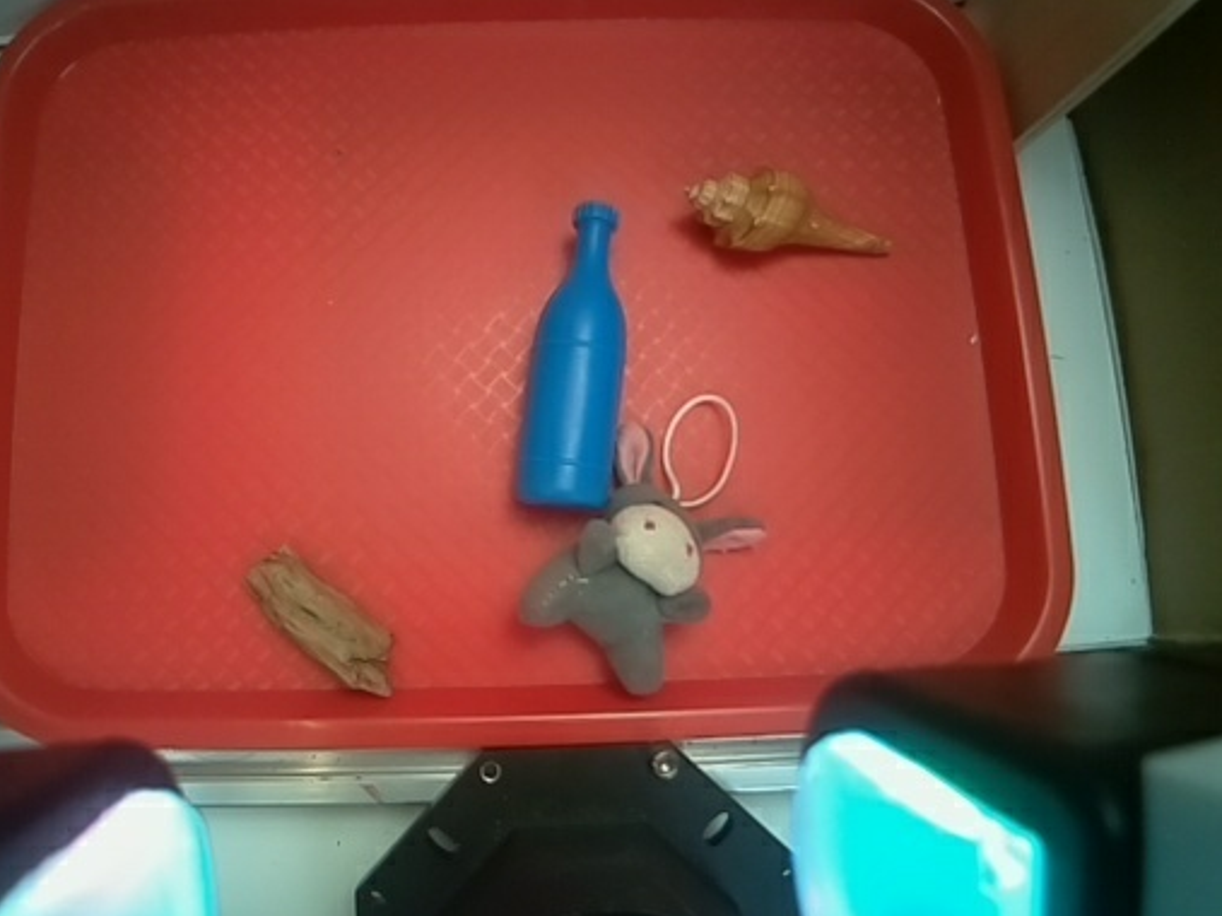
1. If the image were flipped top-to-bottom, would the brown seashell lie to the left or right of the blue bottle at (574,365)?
Right
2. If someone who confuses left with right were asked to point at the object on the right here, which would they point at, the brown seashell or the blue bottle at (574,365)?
The blue bottle
